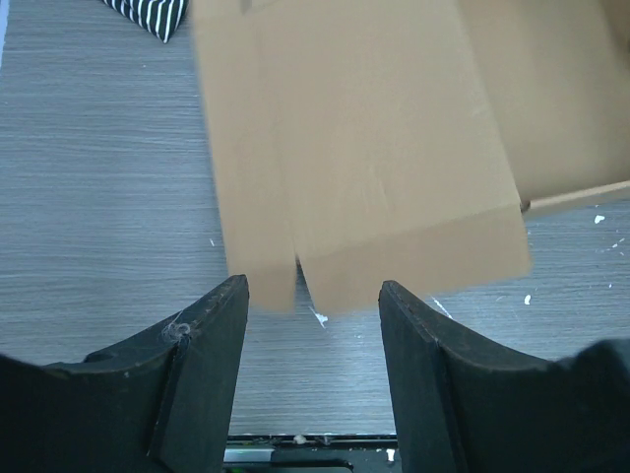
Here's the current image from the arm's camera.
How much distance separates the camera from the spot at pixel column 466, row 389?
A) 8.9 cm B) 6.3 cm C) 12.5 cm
B) 6.3 cm
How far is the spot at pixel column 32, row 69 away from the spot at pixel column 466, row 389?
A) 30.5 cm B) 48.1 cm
B) 48.1 cm
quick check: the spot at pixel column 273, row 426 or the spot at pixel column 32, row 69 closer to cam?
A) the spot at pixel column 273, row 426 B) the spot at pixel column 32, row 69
A) the spot at pixel column 273, row 426
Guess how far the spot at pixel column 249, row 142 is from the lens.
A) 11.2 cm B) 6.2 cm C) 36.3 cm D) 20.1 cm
C) 36.3 cm
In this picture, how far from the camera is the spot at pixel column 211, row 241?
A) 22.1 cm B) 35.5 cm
B) 35.5 cm
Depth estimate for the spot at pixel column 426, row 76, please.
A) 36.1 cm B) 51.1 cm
A) 36.1 cm
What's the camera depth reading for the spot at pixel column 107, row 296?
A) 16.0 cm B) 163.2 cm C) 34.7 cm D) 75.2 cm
C) 34.7 cm
